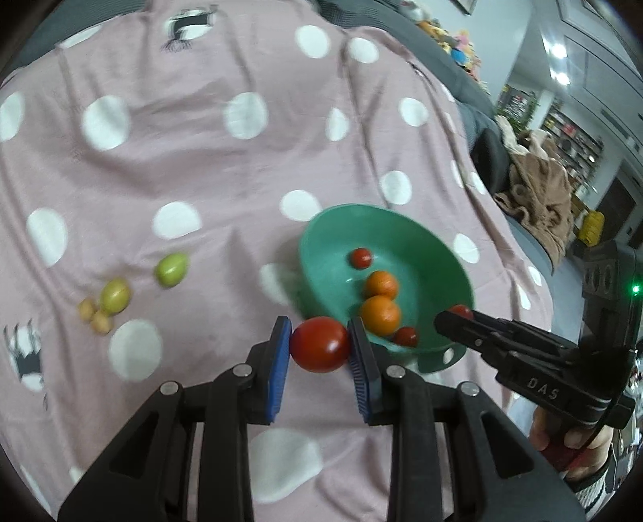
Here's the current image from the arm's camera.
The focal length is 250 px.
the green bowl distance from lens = 31.0 cm
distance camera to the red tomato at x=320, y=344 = 10.7 cm
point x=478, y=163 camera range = 84.0 cm
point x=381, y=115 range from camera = 42.6 cm
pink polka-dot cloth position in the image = x=201, y=161
